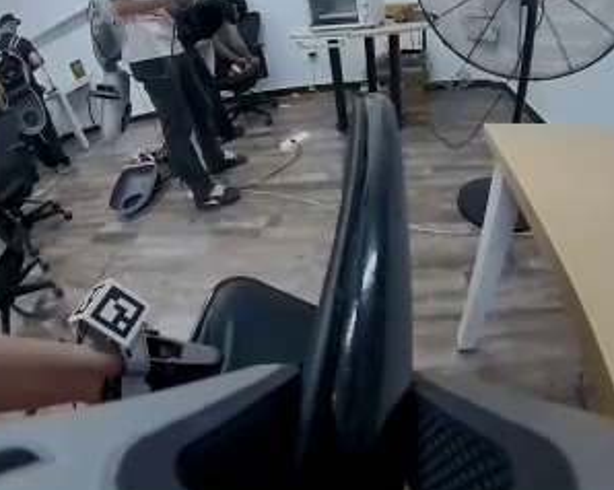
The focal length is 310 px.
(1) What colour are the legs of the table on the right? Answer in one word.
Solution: White
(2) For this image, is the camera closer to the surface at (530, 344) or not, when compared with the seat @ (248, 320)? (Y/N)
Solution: N
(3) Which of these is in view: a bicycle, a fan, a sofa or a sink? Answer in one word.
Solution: Fan
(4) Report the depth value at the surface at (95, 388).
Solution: 0.350 m
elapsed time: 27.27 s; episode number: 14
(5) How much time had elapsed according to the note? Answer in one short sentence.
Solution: The elapsed time was 27.27 s.
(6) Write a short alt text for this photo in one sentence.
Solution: A wrist-level view past a black chair in a workroom, with people standing and sitting in the background.
